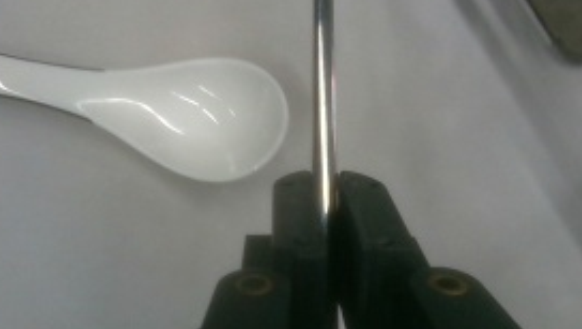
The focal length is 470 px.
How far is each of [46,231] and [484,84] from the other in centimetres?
17.1

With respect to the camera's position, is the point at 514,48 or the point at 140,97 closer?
the point at 140,97

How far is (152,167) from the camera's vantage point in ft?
0.55

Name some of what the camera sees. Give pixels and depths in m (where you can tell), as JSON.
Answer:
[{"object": "spoon", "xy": [152, 112], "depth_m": 0.159}, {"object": "chopstick", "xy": [324, 58]}]

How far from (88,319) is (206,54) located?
0.343 feet

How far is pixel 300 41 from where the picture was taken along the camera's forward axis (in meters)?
0.18

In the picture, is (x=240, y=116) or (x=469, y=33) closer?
(x=240, y=116)

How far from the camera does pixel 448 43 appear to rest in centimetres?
18.1

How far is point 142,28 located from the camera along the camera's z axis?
0.17 metres

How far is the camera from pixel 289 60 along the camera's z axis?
6.94 inches

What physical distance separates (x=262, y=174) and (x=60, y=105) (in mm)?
73

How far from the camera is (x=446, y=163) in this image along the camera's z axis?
0.576ft

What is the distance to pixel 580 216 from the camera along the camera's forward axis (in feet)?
0.58

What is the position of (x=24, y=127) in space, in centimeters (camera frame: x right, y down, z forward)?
(-9.7, -1.4, 16.7)

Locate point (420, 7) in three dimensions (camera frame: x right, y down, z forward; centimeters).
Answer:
(5.0, -6.1, 18.2)

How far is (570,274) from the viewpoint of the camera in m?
0.17
